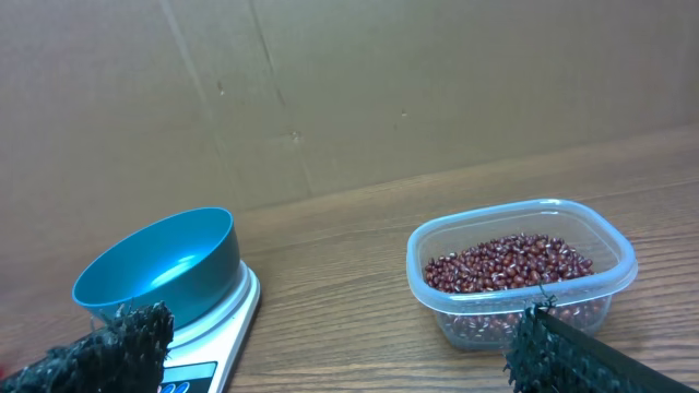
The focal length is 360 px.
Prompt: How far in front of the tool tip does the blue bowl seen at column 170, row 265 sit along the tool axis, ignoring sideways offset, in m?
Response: 0.294 m

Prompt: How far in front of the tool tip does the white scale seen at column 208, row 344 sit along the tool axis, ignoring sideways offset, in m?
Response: 0.181 m

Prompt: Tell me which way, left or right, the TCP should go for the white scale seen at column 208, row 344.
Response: left

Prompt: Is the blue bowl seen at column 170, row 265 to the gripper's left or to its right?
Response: left

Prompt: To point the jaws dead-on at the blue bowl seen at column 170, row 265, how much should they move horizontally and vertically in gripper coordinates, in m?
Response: 0.223 m left, then 0.195 m down

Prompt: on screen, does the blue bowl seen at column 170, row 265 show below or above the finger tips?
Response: above

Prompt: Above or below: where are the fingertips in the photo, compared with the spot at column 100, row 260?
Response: below

